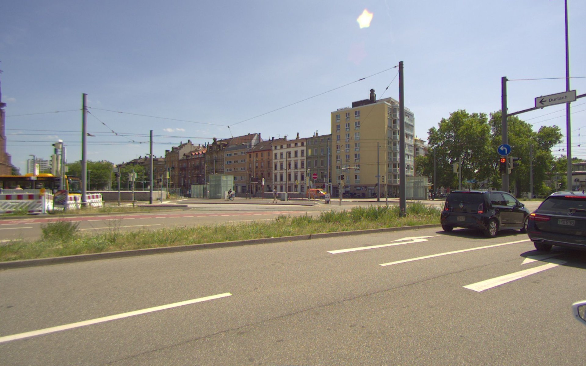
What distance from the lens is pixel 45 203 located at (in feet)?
50.6

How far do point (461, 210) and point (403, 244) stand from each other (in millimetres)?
3510

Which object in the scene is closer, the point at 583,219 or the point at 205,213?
the point at 583,219

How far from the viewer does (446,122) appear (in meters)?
70.7

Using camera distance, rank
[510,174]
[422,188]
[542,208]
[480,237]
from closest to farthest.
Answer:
[542,208]
[480,237]
[422,188]
[510,174]

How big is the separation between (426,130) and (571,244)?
76.0 meters

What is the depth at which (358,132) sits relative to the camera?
255 ft

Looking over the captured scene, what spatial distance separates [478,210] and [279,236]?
6.43 meters

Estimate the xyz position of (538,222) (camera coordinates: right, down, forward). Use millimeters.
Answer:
(5594, 831, 6909)

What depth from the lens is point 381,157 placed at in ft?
241

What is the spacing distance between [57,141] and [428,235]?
23.7 metres

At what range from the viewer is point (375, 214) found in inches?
462

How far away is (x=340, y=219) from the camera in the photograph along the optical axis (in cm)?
1181

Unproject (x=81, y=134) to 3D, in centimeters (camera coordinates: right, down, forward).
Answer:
(-1337, -306, 1877)

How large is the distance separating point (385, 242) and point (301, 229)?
9.09ft

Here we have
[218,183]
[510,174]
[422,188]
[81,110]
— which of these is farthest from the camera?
[510,174]

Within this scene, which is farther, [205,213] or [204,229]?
[205,213]

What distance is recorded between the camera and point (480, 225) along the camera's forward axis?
9.39 metres

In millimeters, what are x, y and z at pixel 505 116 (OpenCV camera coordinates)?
(49373, -15393, 70406)

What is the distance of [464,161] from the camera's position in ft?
224

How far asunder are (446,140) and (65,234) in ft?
252

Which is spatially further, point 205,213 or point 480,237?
point 205,213

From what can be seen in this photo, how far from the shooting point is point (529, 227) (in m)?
7.02
